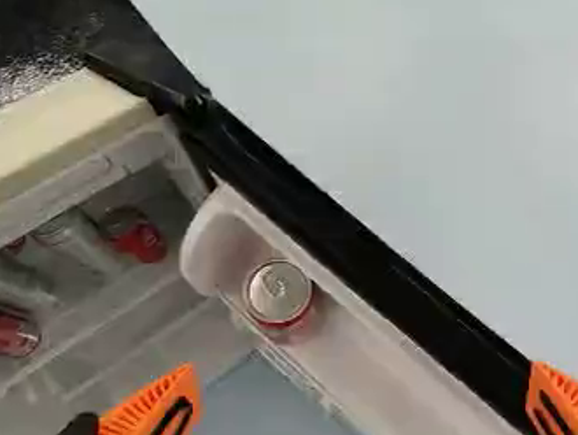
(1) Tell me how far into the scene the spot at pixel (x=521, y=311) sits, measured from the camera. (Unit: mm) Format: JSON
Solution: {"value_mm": 985}
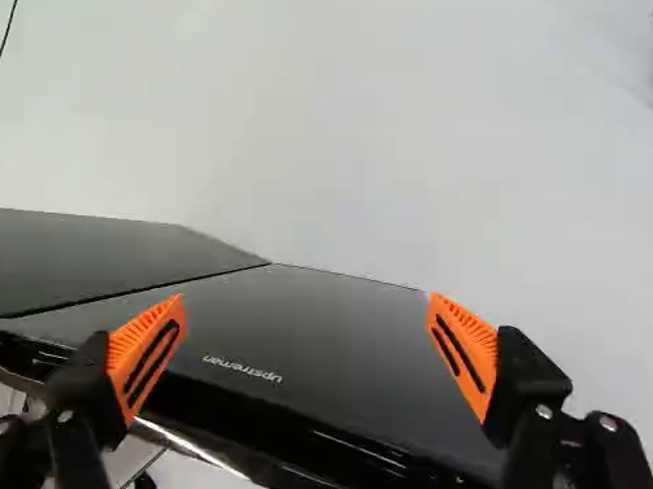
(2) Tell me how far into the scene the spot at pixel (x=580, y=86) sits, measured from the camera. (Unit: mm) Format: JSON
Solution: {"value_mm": 878}
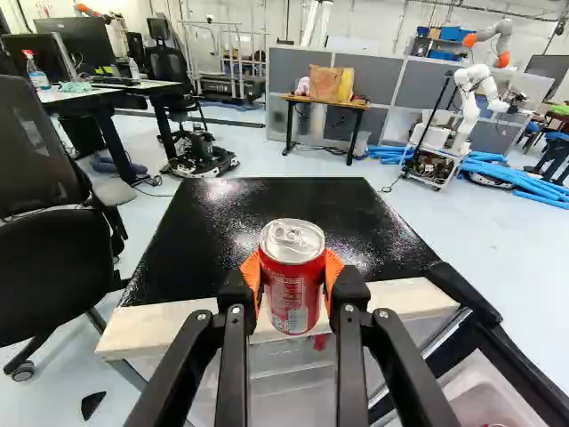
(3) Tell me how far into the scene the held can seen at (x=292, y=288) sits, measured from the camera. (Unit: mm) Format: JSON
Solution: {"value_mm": 167}
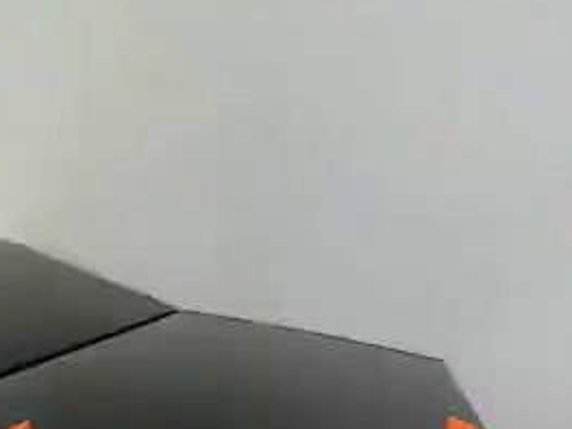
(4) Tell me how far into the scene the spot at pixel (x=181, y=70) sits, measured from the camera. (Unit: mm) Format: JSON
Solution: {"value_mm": 965}
